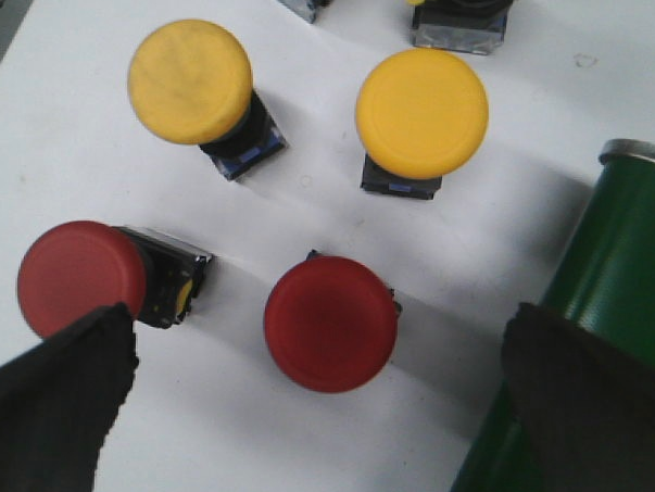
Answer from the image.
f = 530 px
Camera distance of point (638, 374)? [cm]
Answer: Somewhere near 7.6 cm.
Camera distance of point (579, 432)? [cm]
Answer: Somewhere near 8.1 cm.
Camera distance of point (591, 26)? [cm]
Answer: Somewhere near 22.2 cm.
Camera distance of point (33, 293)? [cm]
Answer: Somewhere near 15.8 cm.
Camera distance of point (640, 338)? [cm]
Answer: Somewhere near 15.2 cm.
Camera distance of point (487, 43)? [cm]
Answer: Somewhere near 21.3 cm.
